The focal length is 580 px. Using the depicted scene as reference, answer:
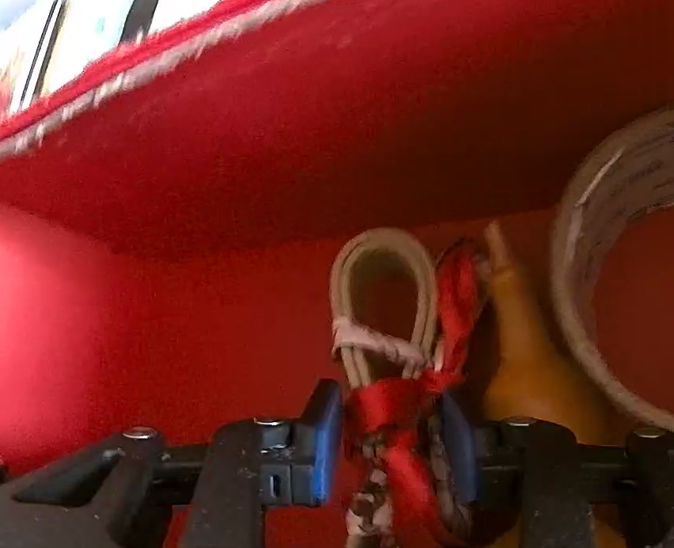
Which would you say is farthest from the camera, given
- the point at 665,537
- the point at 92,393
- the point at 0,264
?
the point at 92,393

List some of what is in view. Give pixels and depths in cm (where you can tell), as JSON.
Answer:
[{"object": "red ribbon", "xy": [390, 409], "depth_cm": 12.5}, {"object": "yellow gourd", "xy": [528, 361]}]

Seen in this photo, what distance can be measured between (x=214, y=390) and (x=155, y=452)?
18.3cm

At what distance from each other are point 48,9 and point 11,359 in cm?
41.5

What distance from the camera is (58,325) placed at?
0.281 meters

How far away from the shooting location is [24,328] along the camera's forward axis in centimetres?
26.4

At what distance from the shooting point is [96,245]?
0.973 ft

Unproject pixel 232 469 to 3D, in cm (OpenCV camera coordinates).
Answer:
(-1.5, 2.8, 8.0)

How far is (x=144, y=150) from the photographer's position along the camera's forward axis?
188 millimetres

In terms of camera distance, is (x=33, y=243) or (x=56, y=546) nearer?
(x=56, y=546)

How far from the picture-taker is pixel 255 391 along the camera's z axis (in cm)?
25.2

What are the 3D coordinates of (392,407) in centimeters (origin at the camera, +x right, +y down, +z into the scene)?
(1.2, 2.9, 12.5)

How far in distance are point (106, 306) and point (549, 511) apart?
28.1 cm

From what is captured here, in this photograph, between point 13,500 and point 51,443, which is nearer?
point 13,500

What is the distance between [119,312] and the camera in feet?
1.002

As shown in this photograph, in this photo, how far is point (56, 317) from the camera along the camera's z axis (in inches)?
11.03

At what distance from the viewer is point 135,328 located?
30.2 centimetres

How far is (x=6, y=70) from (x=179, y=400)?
399 mm
